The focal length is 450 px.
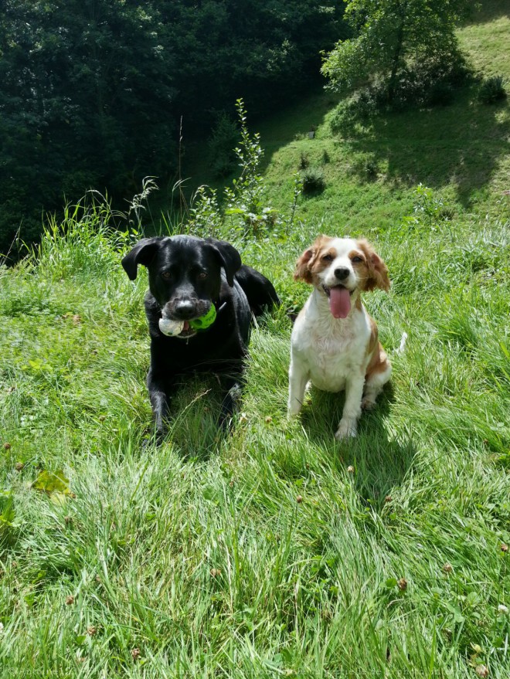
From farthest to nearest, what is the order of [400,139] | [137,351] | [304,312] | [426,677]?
[400,139], [137,351], [304,312], [426,677]

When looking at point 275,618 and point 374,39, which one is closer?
point 275,618

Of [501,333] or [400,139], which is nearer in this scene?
[501,333]

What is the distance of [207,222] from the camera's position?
5672mm

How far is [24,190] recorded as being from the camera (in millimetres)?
22172

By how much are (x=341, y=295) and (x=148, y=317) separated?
1.41 m

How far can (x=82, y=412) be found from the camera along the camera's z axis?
2.68 meters

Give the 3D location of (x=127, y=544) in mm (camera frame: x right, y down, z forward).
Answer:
(-477, 772, 1682)

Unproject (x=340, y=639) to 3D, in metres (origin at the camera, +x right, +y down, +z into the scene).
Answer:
(0.25, 0.89, 1.32)

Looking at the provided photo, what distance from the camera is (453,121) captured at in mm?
21156

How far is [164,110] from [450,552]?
3225 cm

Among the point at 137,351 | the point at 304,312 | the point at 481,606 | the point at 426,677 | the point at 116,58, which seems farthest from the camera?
the point at 116,58

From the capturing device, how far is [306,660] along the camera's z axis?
130cm

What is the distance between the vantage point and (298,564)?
1.66 m

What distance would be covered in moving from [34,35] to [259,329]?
94.8 ft

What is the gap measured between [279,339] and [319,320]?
0.90 m

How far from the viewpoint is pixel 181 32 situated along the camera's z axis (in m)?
29.0

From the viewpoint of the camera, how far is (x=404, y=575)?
1559 mm

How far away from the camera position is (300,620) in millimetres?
1477

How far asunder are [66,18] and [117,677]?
103 ft

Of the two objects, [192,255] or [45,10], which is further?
[45,10]

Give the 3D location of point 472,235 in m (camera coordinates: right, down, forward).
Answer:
(2.30, -1.09, 4.73)

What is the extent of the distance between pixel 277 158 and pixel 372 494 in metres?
24.7
